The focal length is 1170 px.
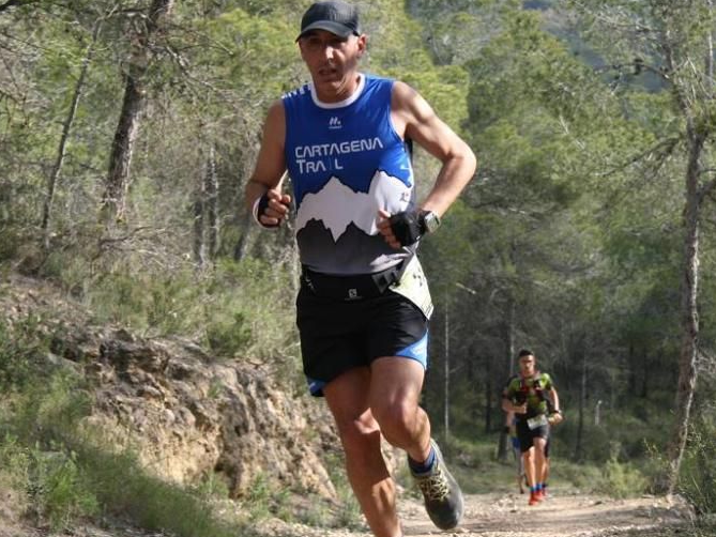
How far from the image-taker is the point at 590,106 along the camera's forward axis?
59.8ft

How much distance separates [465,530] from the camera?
10.6 metres

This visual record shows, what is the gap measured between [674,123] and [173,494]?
1216 cm

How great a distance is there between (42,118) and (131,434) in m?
4.50

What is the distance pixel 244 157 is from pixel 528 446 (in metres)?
4.69

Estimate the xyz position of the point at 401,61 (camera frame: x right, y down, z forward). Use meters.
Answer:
(0.93, -4.41, 24.85)

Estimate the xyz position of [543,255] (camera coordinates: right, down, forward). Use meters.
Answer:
(5.72, -0.41, 36.09)

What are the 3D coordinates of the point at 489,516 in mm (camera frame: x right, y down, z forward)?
(1435, 2701, 12726)

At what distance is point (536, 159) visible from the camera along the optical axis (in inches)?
1267

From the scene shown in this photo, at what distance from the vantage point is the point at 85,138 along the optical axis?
49.9ft

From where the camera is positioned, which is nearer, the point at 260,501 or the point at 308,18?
the point at 308,18

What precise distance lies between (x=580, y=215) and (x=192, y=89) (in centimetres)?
2221

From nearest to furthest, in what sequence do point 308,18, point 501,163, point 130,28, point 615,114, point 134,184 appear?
point 308,18, point 130,28, point 134,184, point 615,114, point 501,163

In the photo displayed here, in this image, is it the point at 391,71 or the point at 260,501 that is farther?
the point at 391,71

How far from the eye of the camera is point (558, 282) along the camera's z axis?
37759 millimetres

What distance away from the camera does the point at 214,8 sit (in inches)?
574

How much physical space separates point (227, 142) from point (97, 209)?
5.87ft

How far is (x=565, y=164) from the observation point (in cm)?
1887

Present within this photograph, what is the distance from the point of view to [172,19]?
481 inches

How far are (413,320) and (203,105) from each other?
25.1 ft

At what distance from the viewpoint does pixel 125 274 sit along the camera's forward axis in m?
11.0

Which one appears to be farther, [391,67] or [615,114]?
[391,67]

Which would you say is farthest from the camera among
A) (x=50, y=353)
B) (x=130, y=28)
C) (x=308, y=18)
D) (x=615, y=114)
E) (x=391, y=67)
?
(x=391, y=67)
